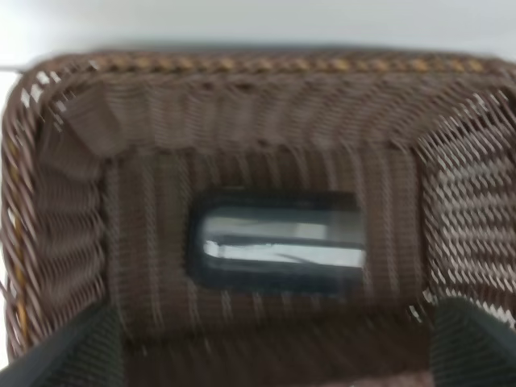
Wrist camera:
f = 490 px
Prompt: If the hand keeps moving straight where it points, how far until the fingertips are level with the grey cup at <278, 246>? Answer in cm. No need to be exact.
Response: 16 cm more.

